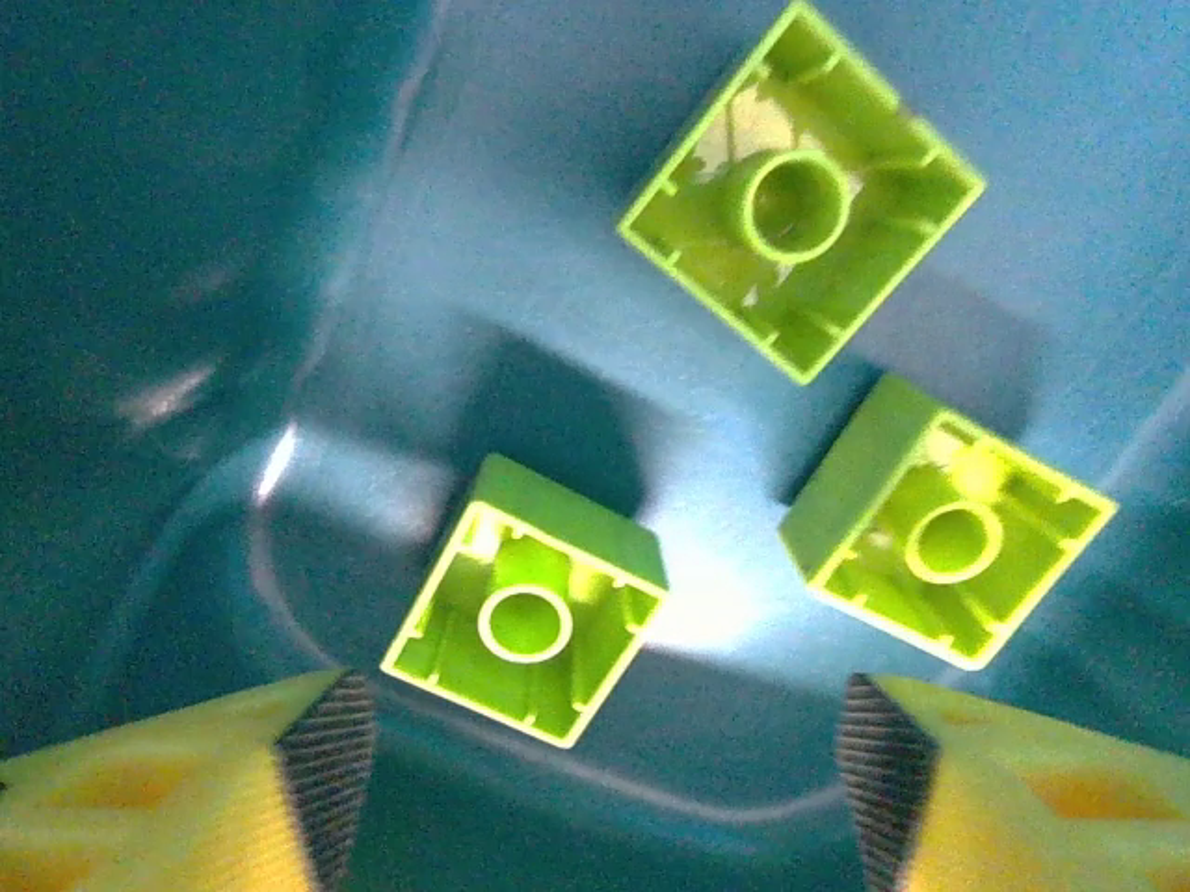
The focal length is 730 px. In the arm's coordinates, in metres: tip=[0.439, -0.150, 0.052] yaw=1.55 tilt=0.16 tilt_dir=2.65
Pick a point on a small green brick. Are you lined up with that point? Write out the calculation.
Small green brick: at (926, 528)
Where the gripper would land: (597, 633)
Gap right in the picture ≈ 0.053 m
Gap up in the picture ≈ 0.013 m
Picture right, in the arm's axes = (cos(yaw), sin(yaw)) = (cos(1.55), sin(1.55)) = (0.021, 1.000)
Picture up, in the arm's axes = (-sin(yaw), cos(yaw)) = (-1.000, 0.021)
Move = gap right · picture right + gap up · picture up = 0.053 · (0.021, 1.000) + 0.013 · (-1.000, 0.021) = (-0.012, 0.053) m
Target = tip + move = (0.439, -0.150) + (-0.012, 0.053) = (0.427, -0.097) m
Distance to move = √((-0.012)² + 0.053²) = 0.054 m
Lined up (within 0.02 m)? 0.054 ≥ 0.02, so no
